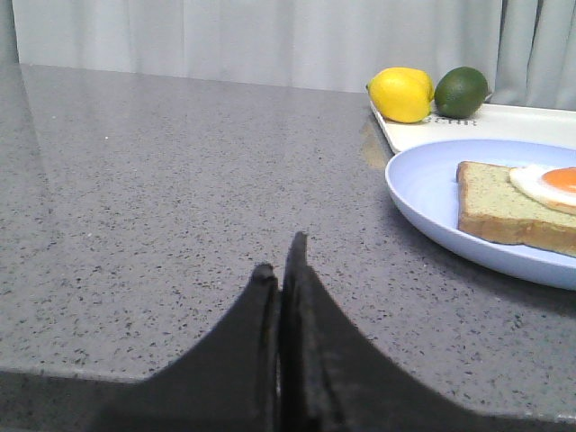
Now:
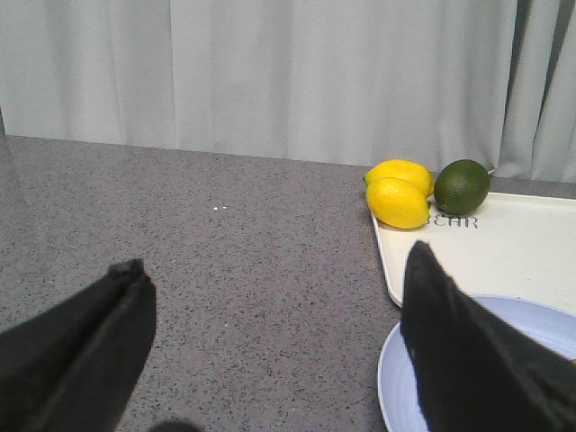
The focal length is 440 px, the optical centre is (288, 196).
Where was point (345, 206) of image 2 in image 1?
[348, 112]
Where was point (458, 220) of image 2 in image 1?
[458, 121]
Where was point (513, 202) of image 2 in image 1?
[510, 114]
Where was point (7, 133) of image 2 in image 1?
[21, 62]
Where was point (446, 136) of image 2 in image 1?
[445, 62]
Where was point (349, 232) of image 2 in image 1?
[354, 125]
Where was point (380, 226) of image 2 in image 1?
[383, 121]
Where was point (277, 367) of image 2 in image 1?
[289, 187]
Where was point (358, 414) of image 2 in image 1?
[367, 211]
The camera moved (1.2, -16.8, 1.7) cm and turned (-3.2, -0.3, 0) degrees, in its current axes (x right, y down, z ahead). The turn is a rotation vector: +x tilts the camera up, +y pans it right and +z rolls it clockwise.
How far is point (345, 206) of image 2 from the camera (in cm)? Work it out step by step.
In image 1: (348, 112)
Lens distortion: small
With the camera's turn undone = (348, 112) rotated by (3.2, 0.3, 0) degrees = (351, 86)
Disparity in y = 86 - 206 = -120 px
Pixels from centre = 86 - 196 = -110 px
Depth = (focal length * move down - pixels from centre * move ahead) / disparity = (440 * (-16.8) - (-110) * 1.7) / (-120) = (-7392 - (-187)) / (-120) = -7205 / (-120) = 60.0 cm
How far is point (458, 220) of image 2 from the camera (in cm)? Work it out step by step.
In image 1: (458, 121)
Lens distortion: small
With the camera's turn undone = (458, 121) rotated by (3.2, 0.3, 0) degrees = (463, 95)
Disparity in y = 95 - 220 = -125 px
Pixels from centre = 95 - 196 = -101 px
Depth = (focal length * move down - pixels from centre * move ahead) / disparity = (440 * (-16.8) - (-101) * 1.7) / (-125) = (-7392 - (-171.7)) / (-125) = -7220.3 / (-125) = 57.8 cm
